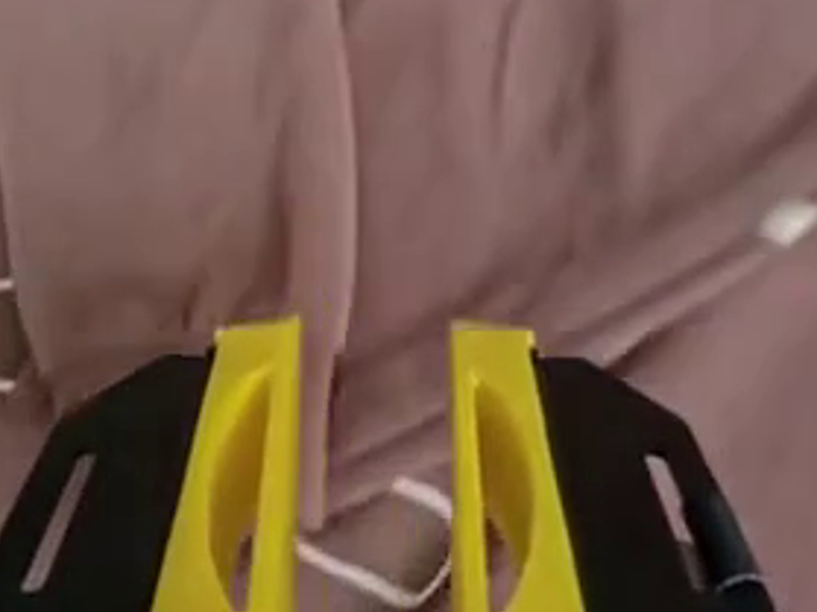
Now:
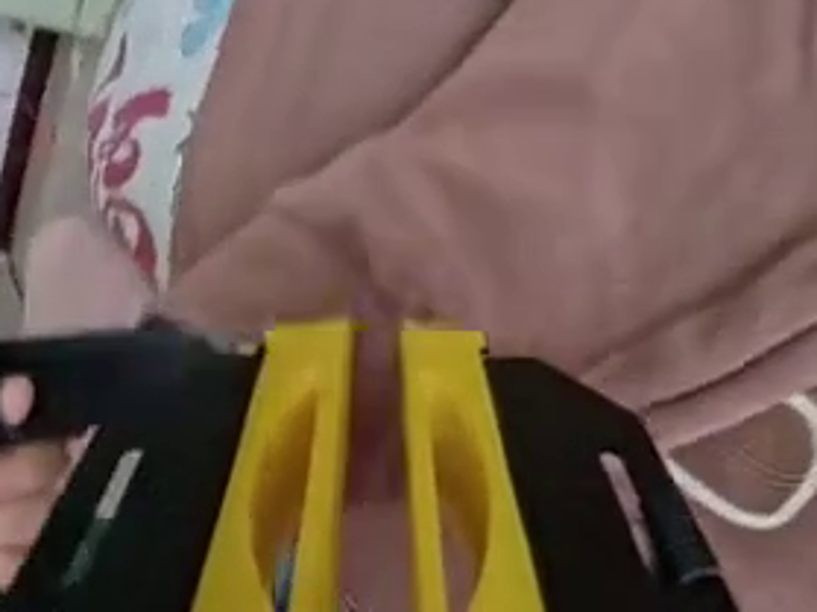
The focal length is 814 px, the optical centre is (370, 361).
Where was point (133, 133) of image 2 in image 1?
out of view
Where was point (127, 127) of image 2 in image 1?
out of view
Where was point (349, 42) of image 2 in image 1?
out of view
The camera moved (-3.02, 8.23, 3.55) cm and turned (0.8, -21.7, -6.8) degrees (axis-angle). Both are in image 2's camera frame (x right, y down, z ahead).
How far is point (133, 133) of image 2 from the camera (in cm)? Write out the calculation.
Match in image 1: out of view, so can't triangulate
Depth by eye ~ 89.0 cm
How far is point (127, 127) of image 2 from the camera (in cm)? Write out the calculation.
Match in image 1: out of view, so can't triangulate
Depth by eye ~ 90.3 cm
